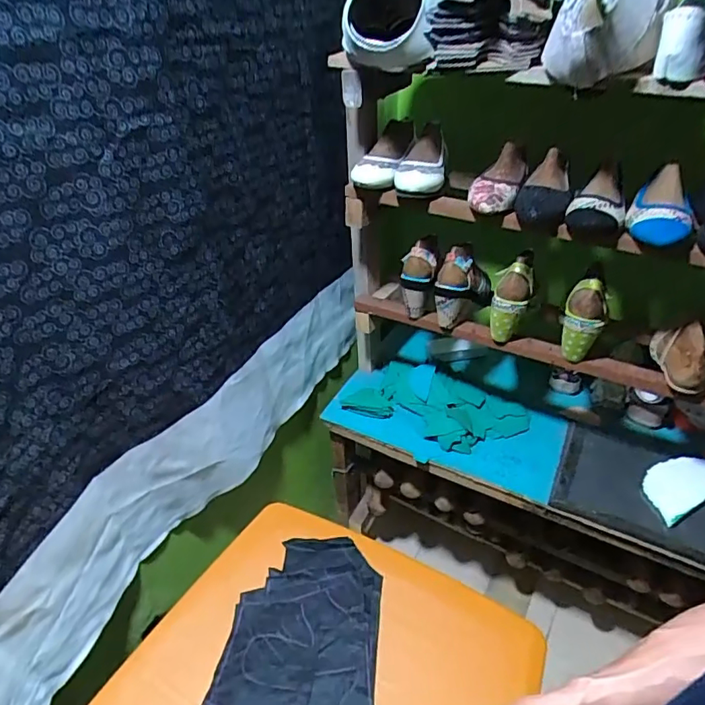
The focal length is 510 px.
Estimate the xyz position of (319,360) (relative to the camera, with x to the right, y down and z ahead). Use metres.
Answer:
(-0.082, 0.021, 1.258)

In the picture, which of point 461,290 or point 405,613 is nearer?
point 405,613

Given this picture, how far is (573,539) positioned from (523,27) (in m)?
1.005

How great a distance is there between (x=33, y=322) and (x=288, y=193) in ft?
1.676

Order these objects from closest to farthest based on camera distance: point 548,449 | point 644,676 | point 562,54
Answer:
point 644,676 → point 562,54 → point 548,449

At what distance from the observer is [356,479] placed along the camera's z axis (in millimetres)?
1479

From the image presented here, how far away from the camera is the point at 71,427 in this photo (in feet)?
2.215

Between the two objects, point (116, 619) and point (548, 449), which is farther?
point (548, 449)

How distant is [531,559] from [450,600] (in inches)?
26.24

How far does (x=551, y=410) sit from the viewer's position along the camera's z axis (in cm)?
124.0

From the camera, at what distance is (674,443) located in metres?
1.139

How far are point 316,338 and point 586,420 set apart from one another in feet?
2.165

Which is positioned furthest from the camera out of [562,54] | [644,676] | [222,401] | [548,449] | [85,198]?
[548,449]

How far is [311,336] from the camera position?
1.189 metres

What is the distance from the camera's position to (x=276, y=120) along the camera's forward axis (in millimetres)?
853

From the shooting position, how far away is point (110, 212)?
61.7 centimetres

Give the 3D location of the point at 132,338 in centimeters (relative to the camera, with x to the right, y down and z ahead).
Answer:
(-30.0, -1.9, 69.9)

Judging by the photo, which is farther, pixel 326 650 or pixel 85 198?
pixel 326 650

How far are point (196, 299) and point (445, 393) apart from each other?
2.113 feet

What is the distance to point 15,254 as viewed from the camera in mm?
545

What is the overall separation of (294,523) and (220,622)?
182mm

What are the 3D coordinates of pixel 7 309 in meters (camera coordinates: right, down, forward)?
(-0.374, -0.046, 0.555)

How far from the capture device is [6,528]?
23.64 inches
